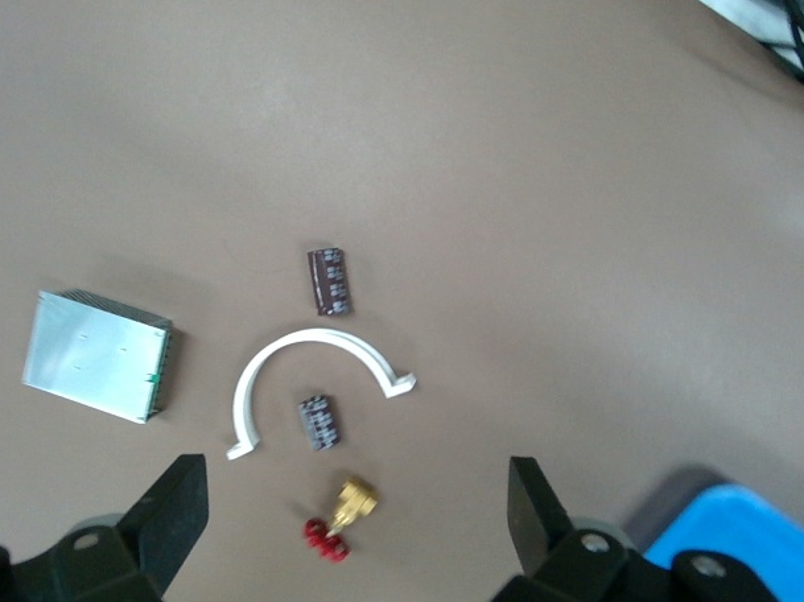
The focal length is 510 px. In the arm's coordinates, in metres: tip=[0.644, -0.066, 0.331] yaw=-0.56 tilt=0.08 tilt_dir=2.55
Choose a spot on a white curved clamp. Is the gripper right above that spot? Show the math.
White curved clamp: pixel (392, 384)
Where the gripper would land: (408, 324)
Error right in the picture ≈ -0.015 m
Error up in the picture ≈ -0.054 m
Picture right, in the arm's axes = (cos(yaw), sin(yaw)) = (cos(-0.56), sin(-0.56)) = (0.847, -0.531)
Picture up, in the arm's axes = (-sin(yaw), cos(yaw)) = (0.531, 0.847)
Move = error right × picture right + error up × picture up = -0.015 × (0.847, -0.531) + (-0.054) × (0.531, 0.847) = (-0.041, -0.038) m
New position = tip + move = (0.644, -0.066) + (-0.041, -0.038) = (0.603, -0.104) m
Distance to move = √((-0.041)² + (-0.038)²) = 0.056 m
Lined up (within 0.02 m)? 0.056 ≥ 0.02, so no
